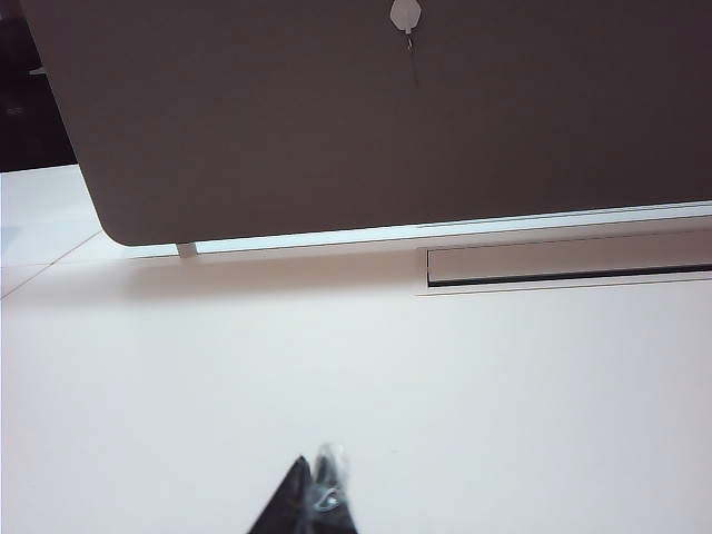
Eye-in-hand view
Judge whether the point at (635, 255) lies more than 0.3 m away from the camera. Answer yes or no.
Yes
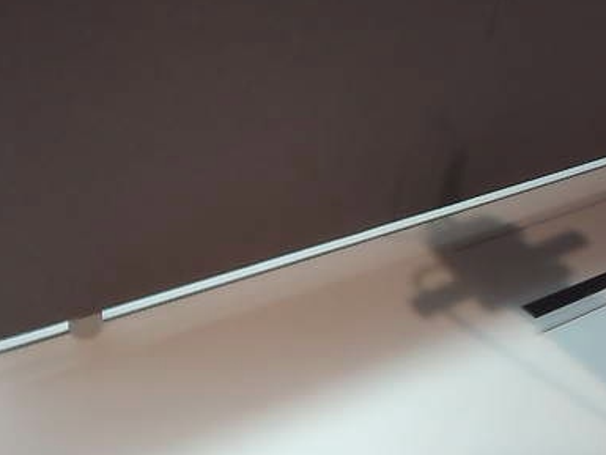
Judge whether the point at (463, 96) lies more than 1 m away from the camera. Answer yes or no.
No
